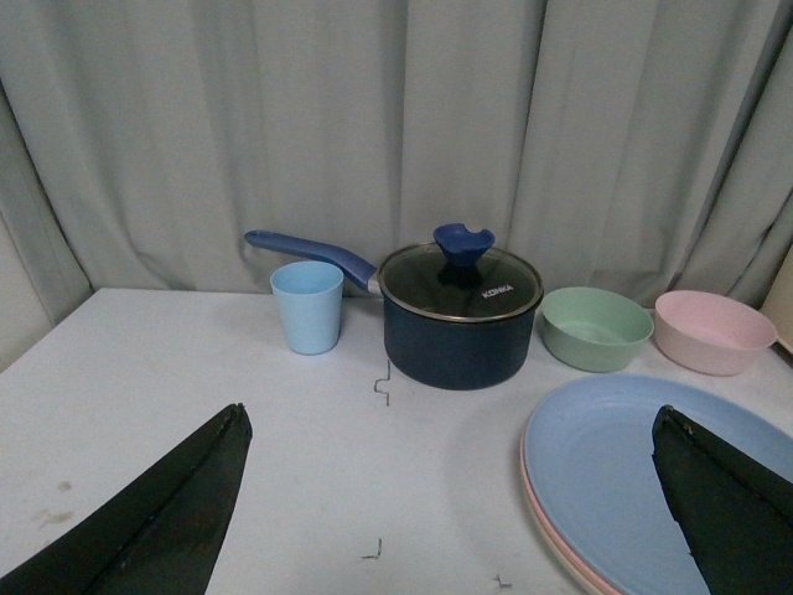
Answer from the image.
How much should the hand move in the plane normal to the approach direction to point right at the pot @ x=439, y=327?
3.1 cm right; 17.8 cm down
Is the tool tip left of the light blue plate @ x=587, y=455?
yes
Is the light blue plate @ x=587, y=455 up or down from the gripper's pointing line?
down
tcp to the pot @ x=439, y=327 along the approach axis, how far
30.9 cm
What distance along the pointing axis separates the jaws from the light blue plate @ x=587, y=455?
21.8 cm
